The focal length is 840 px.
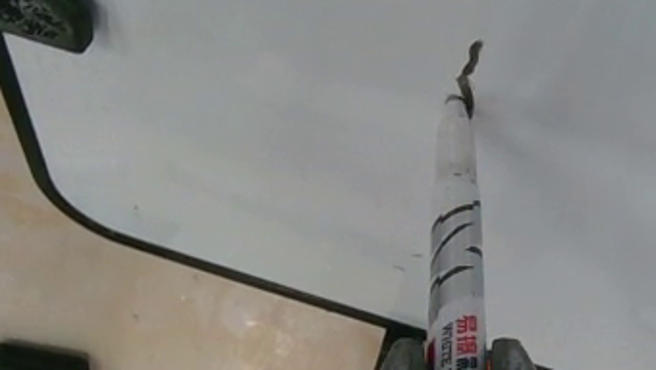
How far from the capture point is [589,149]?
0.18 meters

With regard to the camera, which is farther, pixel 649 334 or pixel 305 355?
pixel 305 355

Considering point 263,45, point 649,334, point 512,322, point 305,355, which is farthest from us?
point 305,355

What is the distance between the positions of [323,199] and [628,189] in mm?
85

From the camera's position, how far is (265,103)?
21.4cm

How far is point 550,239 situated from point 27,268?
0.638ft

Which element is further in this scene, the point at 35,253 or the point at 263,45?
the point at 35,253

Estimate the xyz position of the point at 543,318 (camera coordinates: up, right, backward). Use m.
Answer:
(-0.041, 0.065, -0.245)

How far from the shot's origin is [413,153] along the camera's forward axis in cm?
20.8

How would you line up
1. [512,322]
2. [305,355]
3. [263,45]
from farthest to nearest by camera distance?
1. [305,355]
2. [512,322]
3. [263,45]

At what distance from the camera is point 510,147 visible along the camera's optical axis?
0.637ft

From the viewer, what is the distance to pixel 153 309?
313mm

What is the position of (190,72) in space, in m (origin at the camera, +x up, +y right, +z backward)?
(0.027, -0.032, -0.215)

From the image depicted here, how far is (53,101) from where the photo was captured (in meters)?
0.24

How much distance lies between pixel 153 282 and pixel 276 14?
15.0 centimetres

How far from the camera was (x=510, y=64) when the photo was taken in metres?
0.18

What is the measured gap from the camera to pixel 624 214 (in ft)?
0.65

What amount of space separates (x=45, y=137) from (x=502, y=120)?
0.452 feet

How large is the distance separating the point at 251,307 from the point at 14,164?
9.6 cm

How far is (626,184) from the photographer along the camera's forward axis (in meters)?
0.19

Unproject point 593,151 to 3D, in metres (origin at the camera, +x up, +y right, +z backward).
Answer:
(0.008, 0.061, -0.185)

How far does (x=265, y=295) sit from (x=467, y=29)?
0.16 metres
